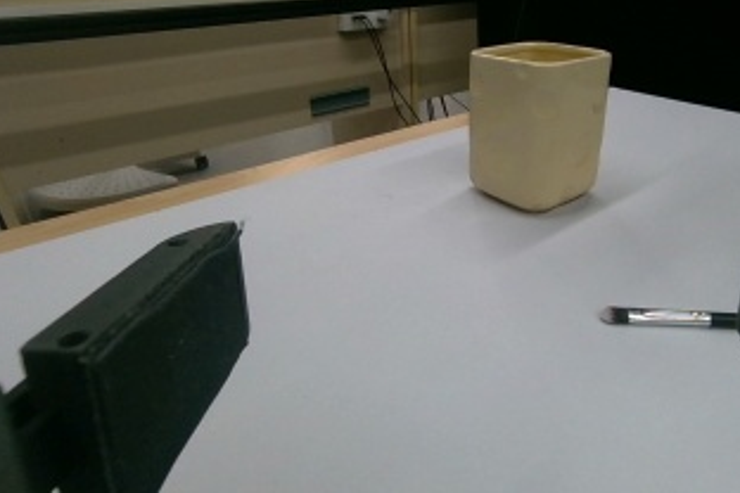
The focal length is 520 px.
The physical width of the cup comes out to 4 inches.
